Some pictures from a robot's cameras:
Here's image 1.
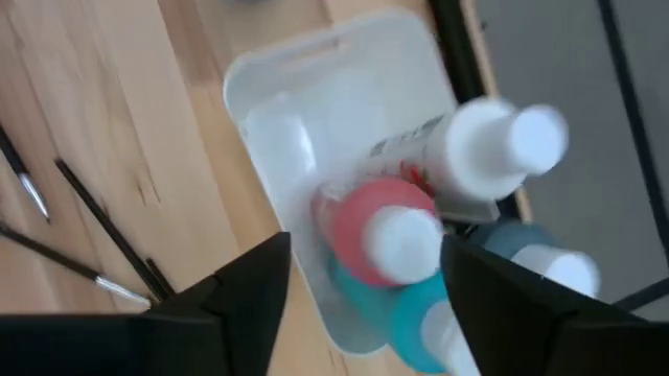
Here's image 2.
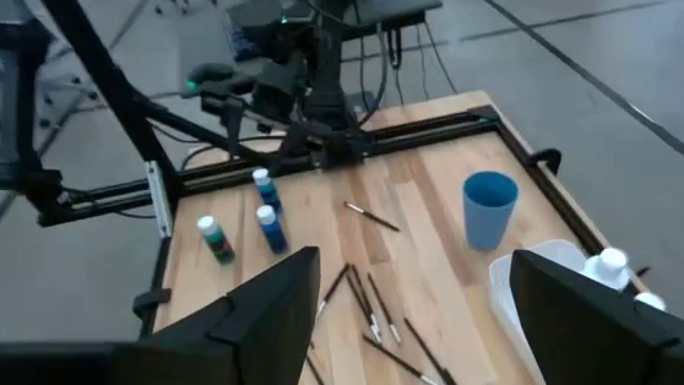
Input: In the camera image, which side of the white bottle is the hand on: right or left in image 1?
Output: Left
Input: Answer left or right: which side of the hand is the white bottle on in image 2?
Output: Right
